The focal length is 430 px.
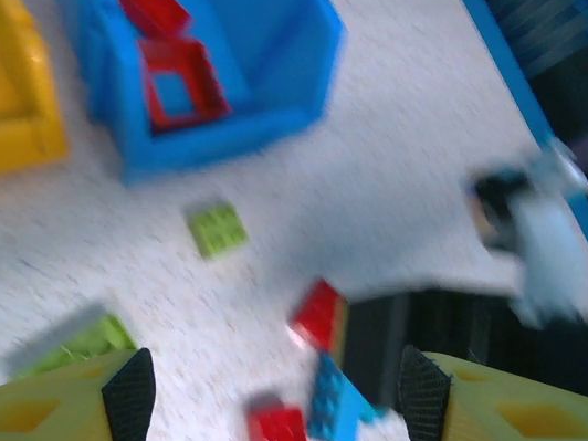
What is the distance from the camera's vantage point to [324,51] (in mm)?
290

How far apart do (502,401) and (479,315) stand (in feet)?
0.389

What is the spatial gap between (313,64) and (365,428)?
27.0 cm

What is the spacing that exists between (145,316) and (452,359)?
9.18 inches

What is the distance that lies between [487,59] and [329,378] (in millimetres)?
474

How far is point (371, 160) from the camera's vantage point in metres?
0.415

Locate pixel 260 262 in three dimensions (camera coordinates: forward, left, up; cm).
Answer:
(32.7, 2.6, -3.2)

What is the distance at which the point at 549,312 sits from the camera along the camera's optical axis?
18.9 cm

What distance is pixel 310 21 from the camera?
0.296 metres

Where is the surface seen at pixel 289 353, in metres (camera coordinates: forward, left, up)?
(0.316, 0.004, -0.097)

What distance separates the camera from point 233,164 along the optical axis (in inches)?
13.49

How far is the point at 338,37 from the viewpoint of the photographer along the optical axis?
283 millimetres

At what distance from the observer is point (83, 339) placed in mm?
239

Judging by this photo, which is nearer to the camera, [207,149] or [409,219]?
[207,149]

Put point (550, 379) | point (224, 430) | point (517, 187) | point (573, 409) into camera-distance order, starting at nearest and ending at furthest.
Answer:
point (573, 409) < point (550, 379) < point (517, 187) < point (224, 430)

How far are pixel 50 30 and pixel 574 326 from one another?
36.7 cm

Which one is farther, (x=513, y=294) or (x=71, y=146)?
(x=71, y=146)

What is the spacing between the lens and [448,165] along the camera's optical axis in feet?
1.523

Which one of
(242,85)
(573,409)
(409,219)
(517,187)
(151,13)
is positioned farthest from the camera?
(409,219)

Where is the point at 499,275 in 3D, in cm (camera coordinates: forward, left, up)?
(44.8, -20.8, -5.6)

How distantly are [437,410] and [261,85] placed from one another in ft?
1.050

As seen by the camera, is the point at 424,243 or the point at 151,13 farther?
the point at 424,243

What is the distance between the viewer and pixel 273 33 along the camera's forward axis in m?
0.328
